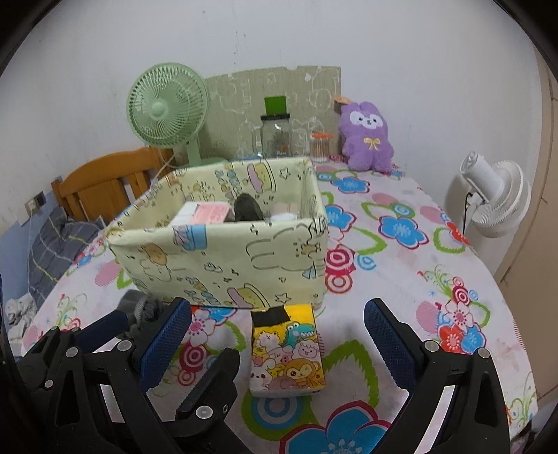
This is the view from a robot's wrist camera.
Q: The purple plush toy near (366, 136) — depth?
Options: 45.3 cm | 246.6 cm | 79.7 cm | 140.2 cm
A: 45.3 cm
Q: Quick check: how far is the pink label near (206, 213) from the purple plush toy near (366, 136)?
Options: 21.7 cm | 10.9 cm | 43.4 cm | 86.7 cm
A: 43.4 cm
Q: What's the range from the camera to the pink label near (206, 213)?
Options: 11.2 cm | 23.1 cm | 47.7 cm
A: 23.1 cm
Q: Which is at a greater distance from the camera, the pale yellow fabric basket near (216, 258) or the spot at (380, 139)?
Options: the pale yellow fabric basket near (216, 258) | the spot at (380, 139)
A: the spot at (380, 139)
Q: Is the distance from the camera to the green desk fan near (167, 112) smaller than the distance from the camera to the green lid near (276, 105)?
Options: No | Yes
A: Yes
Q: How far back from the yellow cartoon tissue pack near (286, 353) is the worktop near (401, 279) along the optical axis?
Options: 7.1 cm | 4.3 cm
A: 7.1 cm
